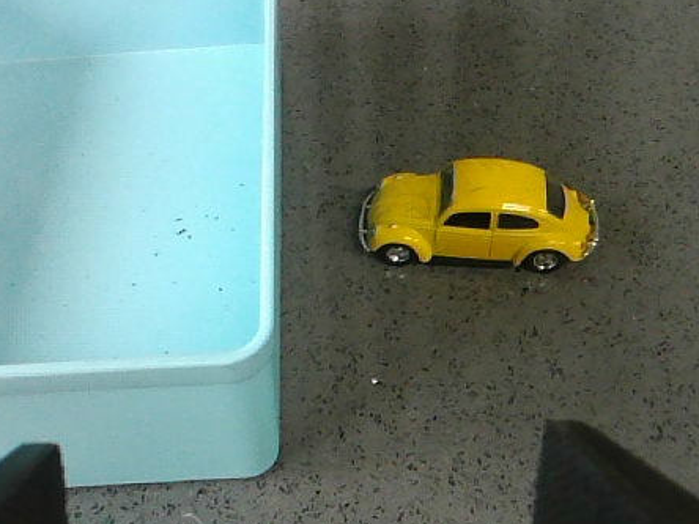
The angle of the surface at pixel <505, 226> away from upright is 3 degrees.
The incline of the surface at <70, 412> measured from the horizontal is 86 degrees.
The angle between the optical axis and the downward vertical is 40 degrees.
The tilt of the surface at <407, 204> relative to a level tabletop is 3 degrees.
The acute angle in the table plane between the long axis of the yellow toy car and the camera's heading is 77 degrees.
